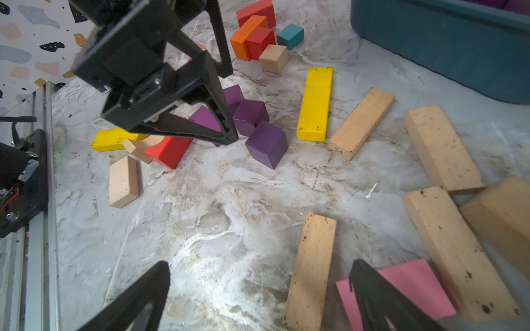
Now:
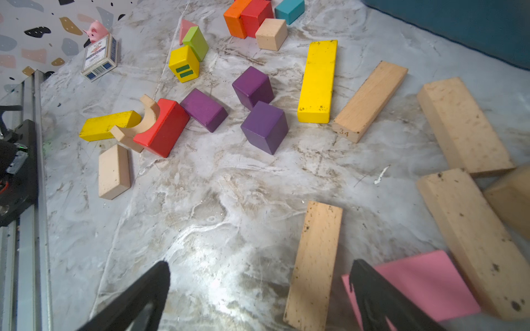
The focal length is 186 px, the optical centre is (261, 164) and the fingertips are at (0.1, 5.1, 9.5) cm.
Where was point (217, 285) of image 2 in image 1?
[221, 291]
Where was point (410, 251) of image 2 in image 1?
[397, 260]
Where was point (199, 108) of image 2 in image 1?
[206, 124]
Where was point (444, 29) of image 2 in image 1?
[427, 61]
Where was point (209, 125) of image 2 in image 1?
[214, 140]
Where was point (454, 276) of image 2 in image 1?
[434, 282]
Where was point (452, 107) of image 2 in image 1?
[432, 131]
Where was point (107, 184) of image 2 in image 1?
[117, 193]
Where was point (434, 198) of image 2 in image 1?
[417, 212]
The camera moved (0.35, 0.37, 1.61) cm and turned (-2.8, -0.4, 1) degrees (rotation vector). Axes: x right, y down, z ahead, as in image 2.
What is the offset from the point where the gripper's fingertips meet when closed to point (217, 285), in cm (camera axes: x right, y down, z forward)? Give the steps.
Same point in image 1: (221, 291)
Lens distortion: small
Without the rotation = (221, 291) rotated by (2.8, 0.4, -1) degrees = (226, 279)
Disparity in x = 226 − 217 = 9 px, too small to triangulate
Depth by eye ≈ 14.9 cm
Right of the camera ≈ -3.5 cm
Down from the camera ≈ 9.1 cm
Offset = (right, down, depth) − fingertips = (-3.5, 9.1, 14.9) − (0.1, 5.1, 9.5) = (-3.6, 4.0, 5.4) cm
Between the fingers? no
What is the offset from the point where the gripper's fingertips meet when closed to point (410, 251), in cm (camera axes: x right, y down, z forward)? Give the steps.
Same point in image 1: (397, 260)
Lens distortion: small
Without the rotation = (397, 260) rotated by (2.8, 0.4, -1) degrees = (397, 247)
Disparity in x = 397 − 410 = -13 px
Pixels from centre = 397 − 261 = 136 px
Depth = (focal length × move right − pixels from centre × move ahead) ÷ disparity = (186 × 0.35 − 136 × 1.61) ÷ (-13) = (65.1 − 218.96) ÷ (-13) = -153.86 ÷ (-13) = 11.8 cm
Right of the camera ≈ 9.5 cm
Down from the camera ≈ 5.2 cm
Offset = (right, down, depth) − fingertips = (9.5, 5.2, 11.8) − (0.1, 5.1, 9.5) = (9.4, 0.1, 2.3) cm
Between the fingers? no
